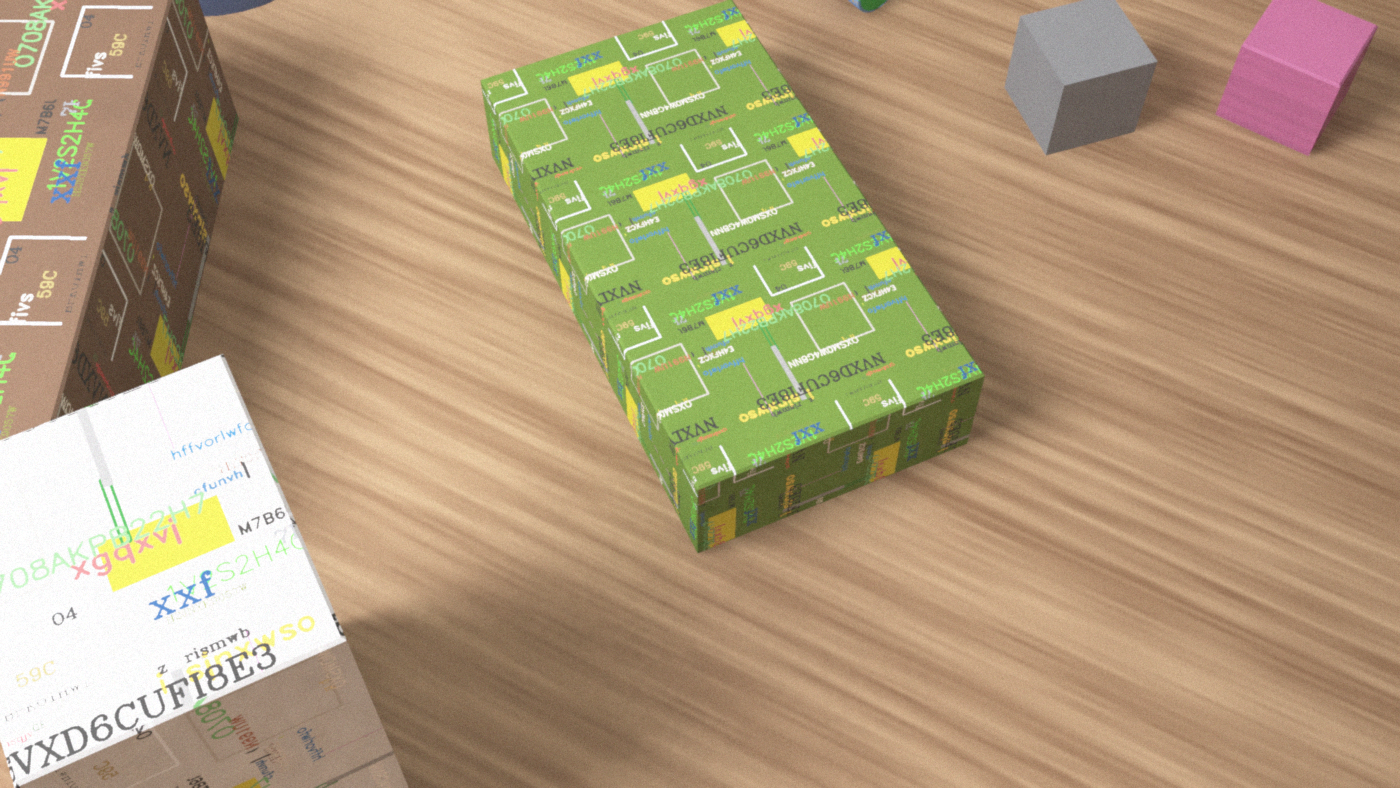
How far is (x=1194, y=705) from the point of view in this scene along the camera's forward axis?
17.64 inches

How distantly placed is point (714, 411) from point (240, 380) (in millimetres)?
156

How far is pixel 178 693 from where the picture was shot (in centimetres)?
30.7

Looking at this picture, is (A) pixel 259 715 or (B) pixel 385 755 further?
(B) pixel 385 755

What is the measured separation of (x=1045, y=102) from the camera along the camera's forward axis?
0.547m

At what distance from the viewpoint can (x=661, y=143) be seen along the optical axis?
0.511m

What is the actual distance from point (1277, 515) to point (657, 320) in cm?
19.1

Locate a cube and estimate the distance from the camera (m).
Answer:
[1295,71], 0.536 m

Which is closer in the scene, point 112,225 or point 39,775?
point 39,775

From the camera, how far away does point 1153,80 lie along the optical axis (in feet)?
1.897

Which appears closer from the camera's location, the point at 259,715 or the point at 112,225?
the point at 259,715

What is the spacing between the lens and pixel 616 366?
1.594 ft

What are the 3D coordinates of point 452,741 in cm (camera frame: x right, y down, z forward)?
(-6.7, 9.4, 44.2)

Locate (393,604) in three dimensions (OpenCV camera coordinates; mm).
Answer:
(-87, 60, 465)

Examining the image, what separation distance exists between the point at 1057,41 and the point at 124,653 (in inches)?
14.34

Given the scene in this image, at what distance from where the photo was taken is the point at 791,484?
0.464 meters

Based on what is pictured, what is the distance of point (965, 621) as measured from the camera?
0.462 metres

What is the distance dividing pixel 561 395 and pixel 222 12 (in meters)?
0.212
